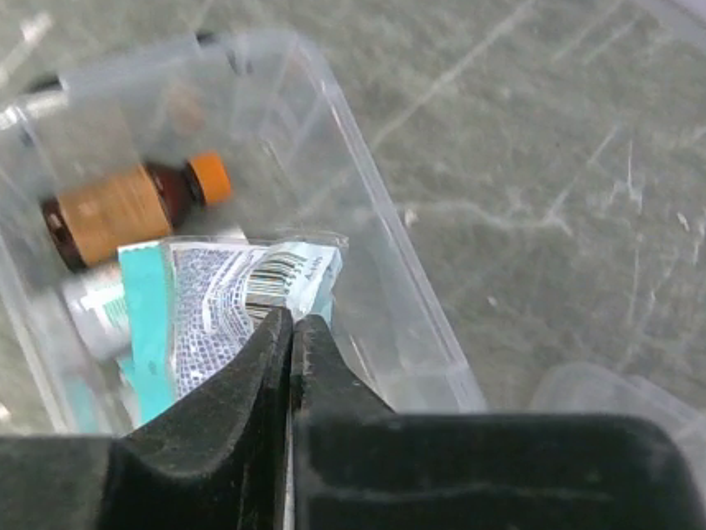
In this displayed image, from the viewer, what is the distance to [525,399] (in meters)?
0.425

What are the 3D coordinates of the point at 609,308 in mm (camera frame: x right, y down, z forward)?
(175, 30, 452)

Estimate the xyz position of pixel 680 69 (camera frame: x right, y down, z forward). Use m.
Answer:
(0.253, -0.151, 0.504)

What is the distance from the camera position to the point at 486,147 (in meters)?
0.449

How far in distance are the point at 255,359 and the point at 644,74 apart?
481 mm

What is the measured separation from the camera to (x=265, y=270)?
17.8 cm

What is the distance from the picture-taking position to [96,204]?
0.332 meters

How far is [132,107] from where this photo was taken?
11.55 inches

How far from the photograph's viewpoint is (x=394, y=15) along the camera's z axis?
44.8cm

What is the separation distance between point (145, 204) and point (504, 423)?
1.078 feet

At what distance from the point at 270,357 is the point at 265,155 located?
31.3cm

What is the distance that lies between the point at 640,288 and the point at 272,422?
17.05 inches

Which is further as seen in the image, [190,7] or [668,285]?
[668,285]

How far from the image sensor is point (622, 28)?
49.7cm

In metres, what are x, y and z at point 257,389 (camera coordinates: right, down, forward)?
(-0.014, 0.018, 0.095)

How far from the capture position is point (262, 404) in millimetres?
91

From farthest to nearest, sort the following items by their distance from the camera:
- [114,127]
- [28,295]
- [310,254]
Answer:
[114,127] > [28,295] > [310,254]

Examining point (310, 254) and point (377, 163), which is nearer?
point (310, 254)

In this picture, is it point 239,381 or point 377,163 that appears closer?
point 239,381

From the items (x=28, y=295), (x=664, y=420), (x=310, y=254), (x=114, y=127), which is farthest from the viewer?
(x=664, y=420)

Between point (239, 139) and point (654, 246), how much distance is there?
0.988 feet

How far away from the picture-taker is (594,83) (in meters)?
0.482

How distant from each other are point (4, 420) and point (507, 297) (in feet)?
1.023
